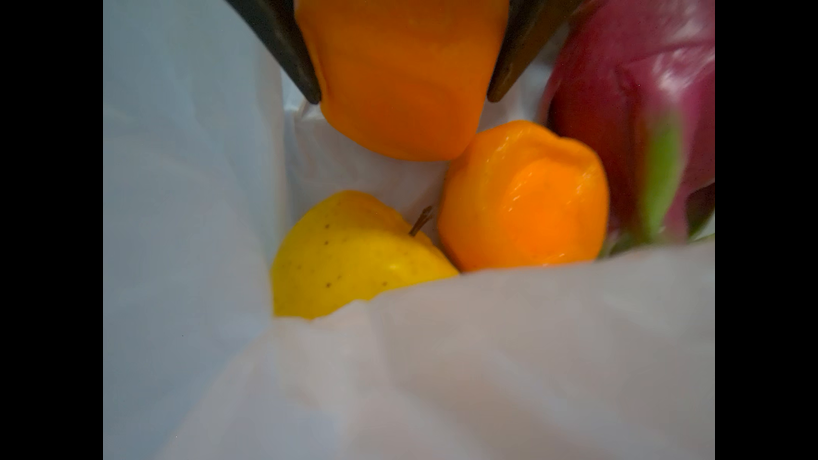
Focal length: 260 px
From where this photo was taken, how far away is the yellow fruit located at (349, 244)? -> The camera is 0.080 metres from the yellow fruit located at (349, 244).
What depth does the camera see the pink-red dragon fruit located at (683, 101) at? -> Its depth is about 0.092 metres.
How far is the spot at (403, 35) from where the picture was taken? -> Its depth is about 0.070 metres.
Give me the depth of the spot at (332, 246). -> The camera is 0.080 metres from the spot at (332, 246).
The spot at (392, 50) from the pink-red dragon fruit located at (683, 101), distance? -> 0.102 metres or so.
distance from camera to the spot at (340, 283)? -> It's roughly 0.075 metres from the lens.
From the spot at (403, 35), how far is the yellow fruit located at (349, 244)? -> Approximately 0.056 metres.
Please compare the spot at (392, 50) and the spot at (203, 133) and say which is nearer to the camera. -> The spot at (392, 50) is closer.
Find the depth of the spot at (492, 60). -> The depth is 0.075 metres.
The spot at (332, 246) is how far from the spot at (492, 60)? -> Somewhere around 0.069 metres.
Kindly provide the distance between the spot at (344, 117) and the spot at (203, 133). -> That's roughly 0.086 metres.
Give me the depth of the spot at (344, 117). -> Close to 0.091 metres.
